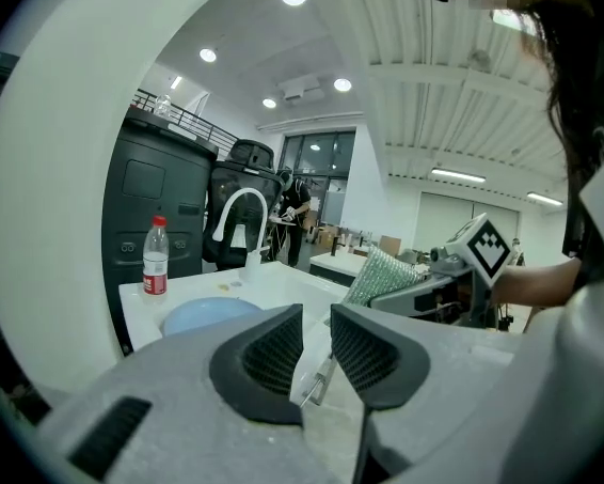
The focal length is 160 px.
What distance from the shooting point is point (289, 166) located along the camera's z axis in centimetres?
690.2

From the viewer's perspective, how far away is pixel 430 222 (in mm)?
4016

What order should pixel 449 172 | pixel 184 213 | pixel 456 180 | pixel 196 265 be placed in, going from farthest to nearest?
pixel 456 180 → pixel 449 172 → pixel 196 265 → pixel 184 213

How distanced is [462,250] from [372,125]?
2730 mm

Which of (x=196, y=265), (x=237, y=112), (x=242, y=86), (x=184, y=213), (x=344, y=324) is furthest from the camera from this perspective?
(x=237, y=112)

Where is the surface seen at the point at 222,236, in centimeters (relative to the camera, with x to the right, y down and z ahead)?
(-23.5, -1.3, 45.6)

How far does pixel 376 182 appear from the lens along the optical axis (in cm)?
471.4

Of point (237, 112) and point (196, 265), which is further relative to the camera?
point (237, 112)

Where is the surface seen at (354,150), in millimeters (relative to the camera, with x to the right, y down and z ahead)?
(1852, -3258, 4982)

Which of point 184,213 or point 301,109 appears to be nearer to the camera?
point 184,213

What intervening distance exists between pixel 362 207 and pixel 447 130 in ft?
11.234

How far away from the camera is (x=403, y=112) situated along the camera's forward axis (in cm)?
171.0

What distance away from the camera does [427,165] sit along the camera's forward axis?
3.010 meters

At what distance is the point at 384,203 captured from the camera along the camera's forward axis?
4635 mm

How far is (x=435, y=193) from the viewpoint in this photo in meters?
3.834

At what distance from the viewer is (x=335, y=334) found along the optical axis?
0.102m

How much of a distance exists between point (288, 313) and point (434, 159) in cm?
400.1

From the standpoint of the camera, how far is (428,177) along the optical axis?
12.148ft

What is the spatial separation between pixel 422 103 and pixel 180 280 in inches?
117.56

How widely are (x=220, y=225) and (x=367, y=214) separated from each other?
5.146m

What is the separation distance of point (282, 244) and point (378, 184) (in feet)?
13.148

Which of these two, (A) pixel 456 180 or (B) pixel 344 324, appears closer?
(B) pixel 344 324

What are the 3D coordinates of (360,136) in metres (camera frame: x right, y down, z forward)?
(2.055, -3.789, 4.832)
